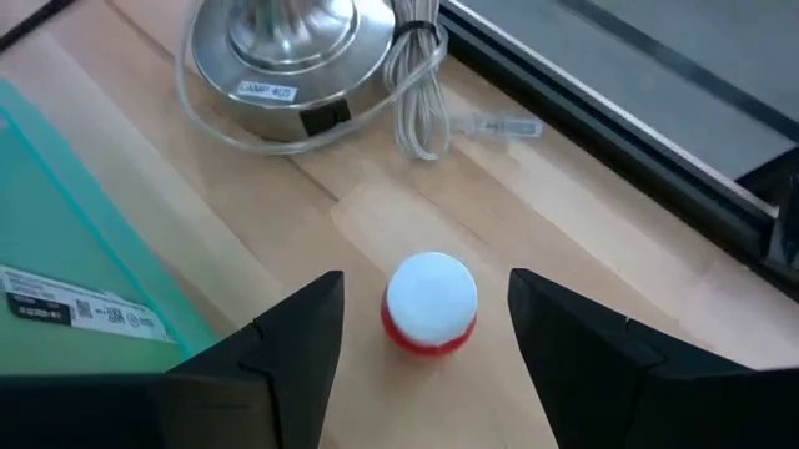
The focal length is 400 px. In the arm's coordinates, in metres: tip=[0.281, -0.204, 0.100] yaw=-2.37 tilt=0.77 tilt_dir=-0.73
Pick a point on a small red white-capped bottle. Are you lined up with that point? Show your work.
Small red white-capped bottle: pixel (428, 312)
Where the gripper would land if lowered straight down: (435, 298)
Gap right in the picture ≈ -0.002 m
Gap up in the picture ≈ -0.004 m
Picture right, in the arm's axes = (cos(yaw), sin(yaw)) = (cos(-2.37), sin(-2.37)) = (-0.717, -0.697)
Picture up, in the arm's axes = (-sin(yaw), cos(yaw)) = (0.697, -0.717)
Move = gap right · picture right + gap up · picture up = -0.002 · (-0.717, -0.697) + (-0.004) · (0.697, -0.717) = (-0.001, 0.004) m
New position = tip + move = (0.281, -0.204) + (-0.001, 0.004) = (0.280, -0.200) m
Distance to move = √((-0.001)² + 0.004²) = 0.004 m
Lined up (within 0.02 m)? 0.004 < 0.02, so yes
